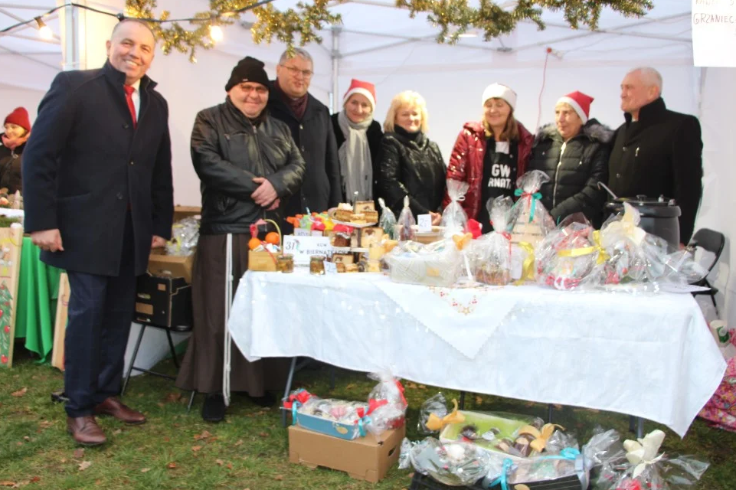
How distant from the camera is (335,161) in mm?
3886

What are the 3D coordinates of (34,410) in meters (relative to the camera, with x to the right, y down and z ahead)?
(-1.75, 0.87, 3.17)

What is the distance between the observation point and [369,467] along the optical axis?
244 centimetres

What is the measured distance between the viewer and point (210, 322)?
119 inches

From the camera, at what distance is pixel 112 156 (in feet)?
8.96

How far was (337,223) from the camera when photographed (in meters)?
2.84

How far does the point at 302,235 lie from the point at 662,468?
179 centimetres

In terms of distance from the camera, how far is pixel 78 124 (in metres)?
2.66

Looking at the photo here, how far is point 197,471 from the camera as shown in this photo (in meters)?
2.55

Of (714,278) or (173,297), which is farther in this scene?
(714,278)

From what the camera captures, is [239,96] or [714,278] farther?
[714,278]

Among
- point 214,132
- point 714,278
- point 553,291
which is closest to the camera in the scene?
point 553,291

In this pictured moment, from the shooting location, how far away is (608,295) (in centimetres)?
224

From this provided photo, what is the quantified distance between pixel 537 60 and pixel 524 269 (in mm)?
4040

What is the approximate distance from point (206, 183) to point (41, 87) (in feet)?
19.3

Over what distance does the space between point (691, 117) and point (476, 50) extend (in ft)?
10.4

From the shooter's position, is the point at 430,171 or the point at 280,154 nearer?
the point at 280,154

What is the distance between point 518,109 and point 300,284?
434 cm

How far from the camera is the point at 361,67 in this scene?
20.9 feet

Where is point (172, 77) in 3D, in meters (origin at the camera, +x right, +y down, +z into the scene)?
(-1.32, -1.13, 4.09)

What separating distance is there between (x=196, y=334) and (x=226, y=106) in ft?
3.80

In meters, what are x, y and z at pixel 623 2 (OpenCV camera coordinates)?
(1.21, -1.15, 2.87)

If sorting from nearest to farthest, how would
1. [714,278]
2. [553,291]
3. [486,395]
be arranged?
[553,291] → [486,395] → [714,278]
